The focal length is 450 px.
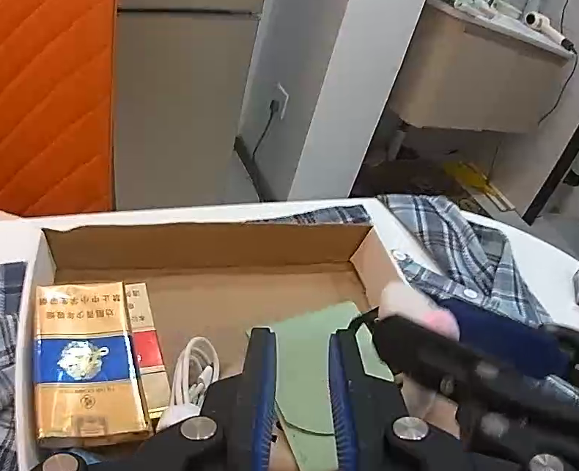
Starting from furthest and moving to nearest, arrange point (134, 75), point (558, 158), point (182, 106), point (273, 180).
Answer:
point (558, 158), point (273, 180), point (182, 106), point (134, 75)

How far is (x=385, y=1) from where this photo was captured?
1.033 m

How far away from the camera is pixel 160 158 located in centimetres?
104.8

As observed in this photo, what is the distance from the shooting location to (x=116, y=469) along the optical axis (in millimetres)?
67

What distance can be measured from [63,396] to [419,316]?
0.162 m

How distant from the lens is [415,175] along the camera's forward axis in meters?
1.947

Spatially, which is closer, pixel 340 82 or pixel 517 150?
pixel 340 82

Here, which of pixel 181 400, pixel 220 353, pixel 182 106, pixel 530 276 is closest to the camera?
pixel 181 400

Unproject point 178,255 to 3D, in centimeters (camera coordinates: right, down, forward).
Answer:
(-7.5, 1.4, 30.0)

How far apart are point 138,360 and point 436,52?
128.4cm

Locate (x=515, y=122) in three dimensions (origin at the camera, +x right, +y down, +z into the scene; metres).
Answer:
(0.893, -0.444, 1.582)

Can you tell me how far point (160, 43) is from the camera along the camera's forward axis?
84.1cm

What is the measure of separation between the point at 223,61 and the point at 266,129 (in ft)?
1.889

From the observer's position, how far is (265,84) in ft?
4.813

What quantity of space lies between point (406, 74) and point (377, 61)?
20.7 centimetres

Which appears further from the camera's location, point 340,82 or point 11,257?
point 340,82

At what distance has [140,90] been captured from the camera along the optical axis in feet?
2.952

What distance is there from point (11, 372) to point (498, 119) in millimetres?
1709

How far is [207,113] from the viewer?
1.011 m

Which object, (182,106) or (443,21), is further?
(443,21)

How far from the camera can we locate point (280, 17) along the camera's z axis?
1.334 metres

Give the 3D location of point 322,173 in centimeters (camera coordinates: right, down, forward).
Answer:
(10.3, -19.5, 140.9)

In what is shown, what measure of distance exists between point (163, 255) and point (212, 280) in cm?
3.8
